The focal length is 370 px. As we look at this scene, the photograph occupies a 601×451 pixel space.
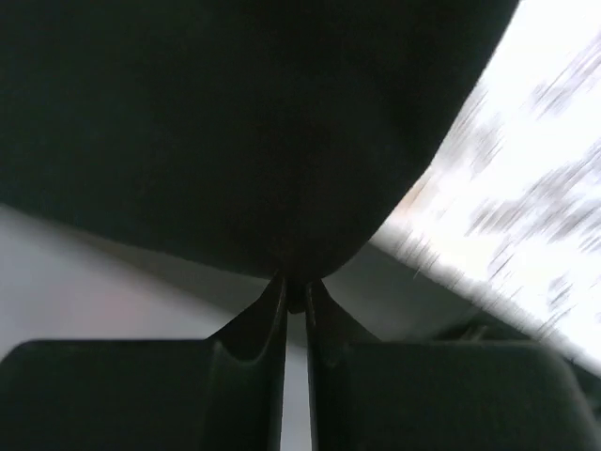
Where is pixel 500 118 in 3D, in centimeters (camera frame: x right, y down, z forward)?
(6.4, -3.6, 11.7)

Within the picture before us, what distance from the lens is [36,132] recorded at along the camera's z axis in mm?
126

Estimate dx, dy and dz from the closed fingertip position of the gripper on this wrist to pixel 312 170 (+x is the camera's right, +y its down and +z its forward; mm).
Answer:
(5, -39, -24)

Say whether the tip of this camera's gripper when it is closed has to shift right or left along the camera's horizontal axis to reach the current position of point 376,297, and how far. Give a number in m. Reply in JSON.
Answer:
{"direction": "right", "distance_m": 0.040}

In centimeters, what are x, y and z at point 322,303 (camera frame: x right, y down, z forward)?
(0.6, 2.1, 10.4)

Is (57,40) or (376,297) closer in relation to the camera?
(57,40)

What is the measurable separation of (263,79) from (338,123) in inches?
1.04

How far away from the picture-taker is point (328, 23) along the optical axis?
9.9cm

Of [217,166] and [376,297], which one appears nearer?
[217,166]

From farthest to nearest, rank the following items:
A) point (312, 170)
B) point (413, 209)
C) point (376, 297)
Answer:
1. point (376, 297)
2. point (413, 209)
3. point (312, 170)

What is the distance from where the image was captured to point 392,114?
0.12 m

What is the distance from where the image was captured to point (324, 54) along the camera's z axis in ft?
0.34

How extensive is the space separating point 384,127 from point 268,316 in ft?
0.23

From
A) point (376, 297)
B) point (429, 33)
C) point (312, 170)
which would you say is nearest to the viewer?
point (429, 33)

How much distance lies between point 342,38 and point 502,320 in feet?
0.53

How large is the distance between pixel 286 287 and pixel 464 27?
0.09m

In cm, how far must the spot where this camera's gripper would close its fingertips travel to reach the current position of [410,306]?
7.4

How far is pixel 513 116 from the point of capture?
116mm

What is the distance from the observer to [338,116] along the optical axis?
0.12 metres

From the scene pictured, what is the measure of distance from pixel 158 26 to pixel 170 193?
5.4cm

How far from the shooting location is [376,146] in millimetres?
120

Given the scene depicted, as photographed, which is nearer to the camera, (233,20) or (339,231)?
(233,20)

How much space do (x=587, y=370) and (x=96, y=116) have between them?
26.8 cm

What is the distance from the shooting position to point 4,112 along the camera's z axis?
4.87 inches

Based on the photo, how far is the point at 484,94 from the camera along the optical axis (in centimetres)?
11.3

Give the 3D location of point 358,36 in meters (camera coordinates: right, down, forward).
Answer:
(0.016, -0.053, 0.100)

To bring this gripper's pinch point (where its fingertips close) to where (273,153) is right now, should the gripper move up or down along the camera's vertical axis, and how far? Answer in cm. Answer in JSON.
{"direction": "up", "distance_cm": 4.4}
